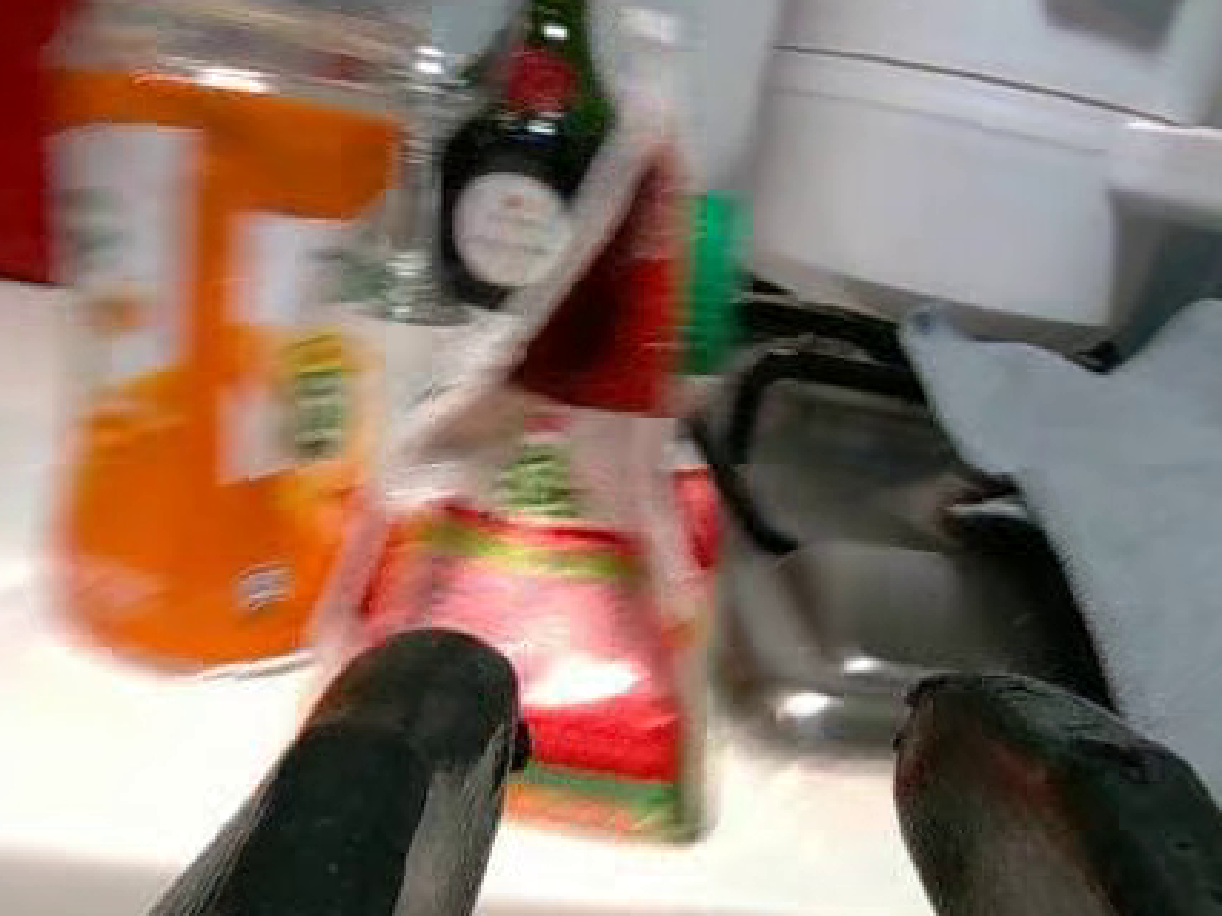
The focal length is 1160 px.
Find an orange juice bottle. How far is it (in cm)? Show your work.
Location: (218, 156)
Edges: (75, 322), (347, 322)
Apparent size = 347 - 75 = 272 px
Actual size ≈ 4.1 cm
Distance = focal length · actual size / apparent size = 1160 · 4.1 / 272 = 17.5 cm
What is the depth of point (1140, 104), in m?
0.44
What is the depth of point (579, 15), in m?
0.56
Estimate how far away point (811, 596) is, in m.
0.26
